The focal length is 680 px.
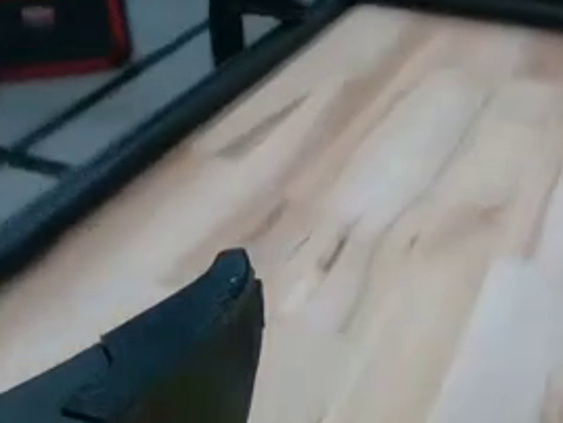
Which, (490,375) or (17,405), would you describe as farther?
(490,375)

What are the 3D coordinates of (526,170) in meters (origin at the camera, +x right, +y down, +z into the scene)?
(0.162, -0.027, 0.430)

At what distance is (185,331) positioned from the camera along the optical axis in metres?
0.081

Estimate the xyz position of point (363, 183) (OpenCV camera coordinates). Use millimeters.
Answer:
(53, -18, 434)

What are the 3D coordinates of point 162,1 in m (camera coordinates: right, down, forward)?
(-0.533, -0.963, 3.152)

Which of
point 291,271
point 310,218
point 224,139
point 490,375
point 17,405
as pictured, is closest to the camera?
point 17,405

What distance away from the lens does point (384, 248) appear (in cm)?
38.1

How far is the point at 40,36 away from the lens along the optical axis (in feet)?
8.191

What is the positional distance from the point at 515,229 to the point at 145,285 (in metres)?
0.210

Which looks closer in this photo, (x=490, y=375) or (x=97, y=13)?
(x=490, y=375)

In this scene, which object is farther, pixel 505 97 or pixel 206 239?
pixel 505 97

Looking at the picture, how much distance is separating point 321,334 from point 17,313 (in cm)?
15.4

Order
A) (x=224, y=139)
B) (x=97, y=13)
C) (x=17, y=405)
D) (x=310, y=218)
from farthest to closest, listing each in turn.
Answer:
1. (x=97, y=13)
2. (x=224, y=139)
3. (x=310, y=218)
4. (x=17, y=405)

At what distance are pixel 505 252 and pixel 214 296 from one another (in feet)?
1.018

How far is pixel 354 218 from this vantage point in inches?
15.93

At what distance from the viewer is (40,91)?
2511 mm

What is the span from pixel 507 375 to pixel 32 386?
10.72 inches

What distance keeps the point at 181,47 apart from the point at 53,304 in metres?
2.514

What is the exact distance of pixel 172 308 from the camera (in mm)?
88

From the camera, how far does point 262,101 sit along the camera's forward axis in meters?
0.529

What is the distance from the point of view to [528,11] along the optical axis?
613 mm

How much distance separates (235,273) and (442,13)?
24.17 inches

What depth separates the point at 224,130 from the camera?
49.7cm
